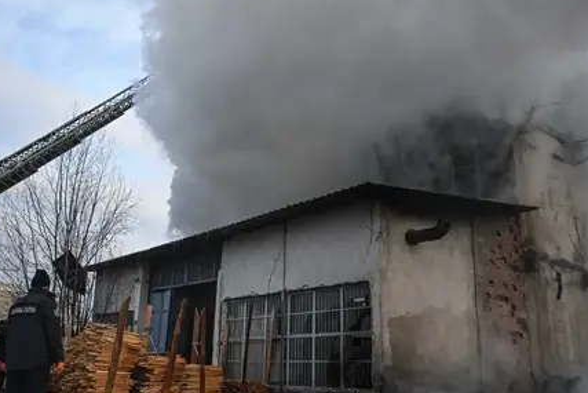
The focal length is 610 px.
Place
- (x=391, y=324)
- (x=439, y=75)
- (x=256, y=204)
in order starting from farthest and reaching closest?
(x=256, y=204)
(x=439, y=75)
(x=391, y=324)

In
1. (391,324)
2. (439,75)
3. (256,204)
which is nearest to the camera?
(391,324)

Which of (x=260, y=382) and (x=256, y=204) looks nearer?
(x=260, y=382)

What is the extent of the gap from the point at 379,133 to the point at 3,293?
16497mm

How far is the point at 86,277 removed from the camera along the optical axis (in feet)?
55.8

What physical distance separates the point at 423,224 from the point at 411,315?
1.51 m

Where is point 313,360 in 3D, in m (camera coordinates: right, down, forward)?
(0.31, 2.67, 10.07)

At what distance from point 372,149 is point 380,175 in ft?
1.79

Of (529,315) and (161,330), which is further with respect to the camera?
(161,330)

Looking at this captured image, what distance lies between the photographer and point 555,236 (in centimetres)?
1179

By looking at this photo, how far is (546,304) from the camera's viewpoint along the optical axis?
36.6ft

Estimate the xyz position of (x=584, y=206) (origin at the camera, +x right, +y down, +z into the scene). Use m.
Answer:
(5.87, 0.19, 12.51)

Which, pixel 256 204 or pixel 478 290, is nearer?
pixel 478 290

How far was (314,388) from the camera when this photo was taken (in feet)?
32.3

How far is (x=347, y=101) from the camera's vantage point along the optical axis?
1161 centimetres

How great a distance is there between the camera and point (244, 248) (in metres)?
12.1

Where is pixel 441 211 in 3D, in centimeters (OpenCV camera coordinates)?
(242, 24, 1010)

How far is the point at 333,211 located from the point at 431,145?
2897 mm

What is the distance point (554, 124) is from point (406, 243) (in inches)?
195

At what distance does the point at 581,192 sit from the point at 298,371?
6913 millimetres

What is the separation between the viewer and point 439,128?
38.5ft

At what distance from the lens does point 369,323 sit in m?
9.18

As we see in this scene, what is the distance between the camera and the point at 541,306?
11.1 metres
